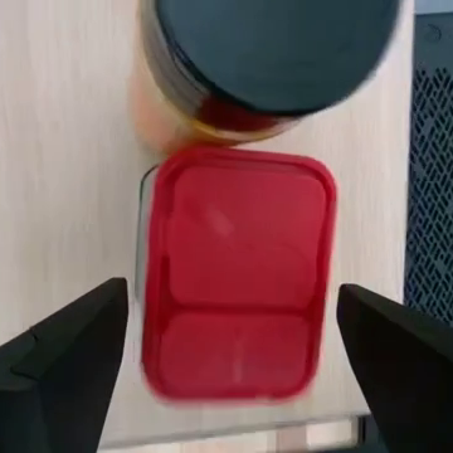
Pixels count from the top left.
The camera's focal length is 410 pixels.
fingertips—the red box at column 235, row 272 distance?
11 millimetres, roughly.
